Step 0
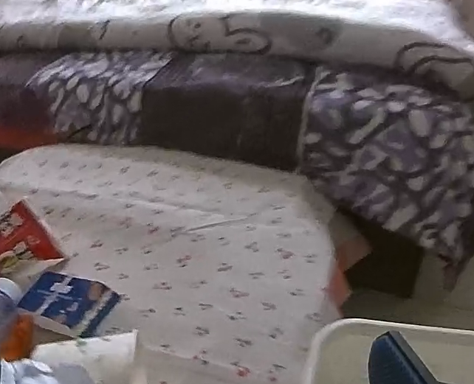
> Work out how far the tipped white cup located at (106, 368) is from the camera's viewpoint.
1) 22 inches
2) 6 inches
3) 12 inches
3
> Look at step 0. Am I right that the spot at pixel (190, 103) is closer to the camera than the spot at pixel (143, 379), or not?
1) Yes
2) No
2
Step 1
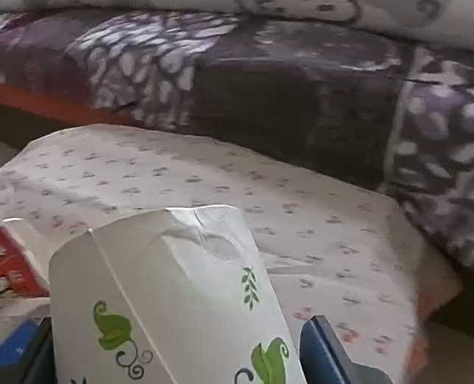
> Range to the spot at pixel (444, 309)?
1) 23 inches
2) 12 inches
1
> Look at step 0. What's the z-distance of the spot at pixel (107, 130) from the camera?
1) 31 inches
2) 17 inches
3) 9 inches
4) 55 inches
1
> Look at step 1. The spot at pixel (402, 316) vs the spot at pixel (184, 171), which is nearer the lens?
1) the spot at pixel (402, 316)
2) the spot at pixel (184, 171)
1
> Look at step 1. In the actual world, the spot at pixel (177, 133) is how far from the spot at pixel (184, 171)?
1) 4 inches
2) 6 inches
2
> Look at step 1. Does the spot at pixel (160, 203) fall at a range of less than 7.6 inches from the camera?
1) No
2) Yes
1
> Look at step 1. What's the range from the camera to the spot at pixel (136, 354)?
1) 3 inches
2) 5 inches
1
